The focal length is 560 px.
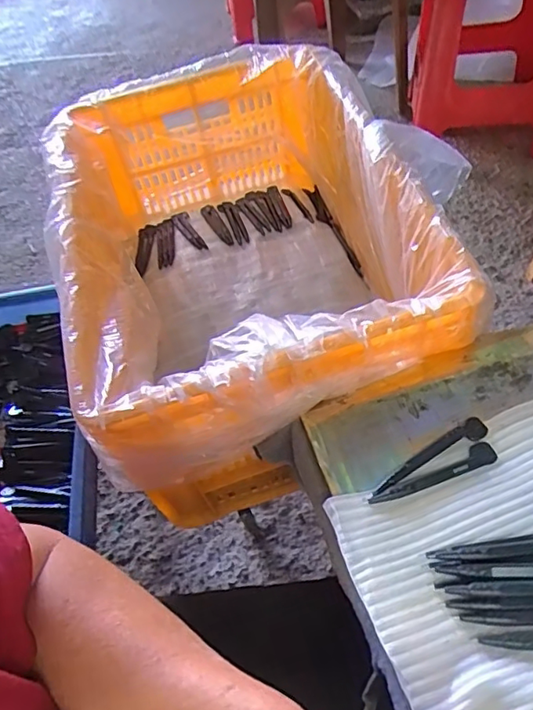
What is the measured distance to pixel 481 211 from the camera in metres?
1.25

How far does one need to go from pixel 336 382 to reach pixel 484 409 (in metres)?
0.11

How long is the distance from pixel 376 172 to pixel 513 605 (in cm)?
40.0

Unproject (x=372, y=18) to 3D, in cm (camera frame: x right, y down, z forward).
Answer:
(29.8, -94.5, 156.6)

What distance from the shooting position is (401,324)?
434 millimetres

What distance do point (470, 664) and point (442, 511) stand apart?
0.09 m

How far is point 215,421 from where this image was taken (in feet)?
1.51

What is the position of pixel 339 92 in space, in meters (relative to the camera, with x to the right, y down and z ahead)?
(0.081, -0.294, 0.624)

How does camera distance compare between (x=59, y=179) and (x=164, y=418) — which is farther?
(x=59, y=179)

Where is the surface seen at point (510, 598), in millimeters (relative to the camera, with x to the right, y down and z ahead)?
(145, 145, 331)

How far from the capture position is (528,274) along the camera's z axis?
3.676 feet

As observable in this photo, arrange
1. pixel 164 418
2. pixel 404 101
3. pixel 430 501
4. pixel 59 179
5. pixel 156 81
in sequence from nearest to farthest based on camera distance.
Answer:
pixel 430 501, pixel 164 418, pixel 59 179, pixel 156 81, pixel 404 101

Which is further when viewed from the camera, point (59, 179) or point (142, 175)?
point (142, 175)

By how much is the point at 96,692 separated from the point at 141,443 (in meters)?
0.20

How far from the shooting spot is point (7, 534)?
0.29 metres

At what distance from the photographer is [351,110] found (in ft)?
2.00

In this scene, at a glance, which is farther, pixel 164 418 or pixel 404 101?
pixel 404 101

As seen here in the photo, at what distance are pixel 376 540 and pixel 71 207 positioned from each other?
1.435ft

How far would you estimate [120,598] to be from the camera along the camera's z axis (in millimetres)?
291

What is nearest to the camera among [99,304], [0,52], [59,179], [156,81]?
[99,304]

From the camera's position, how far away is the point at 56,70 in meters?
1.59

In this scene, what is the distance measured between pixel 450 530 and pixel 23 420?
0.53m

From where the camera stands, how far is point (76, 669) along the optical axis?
266 mm
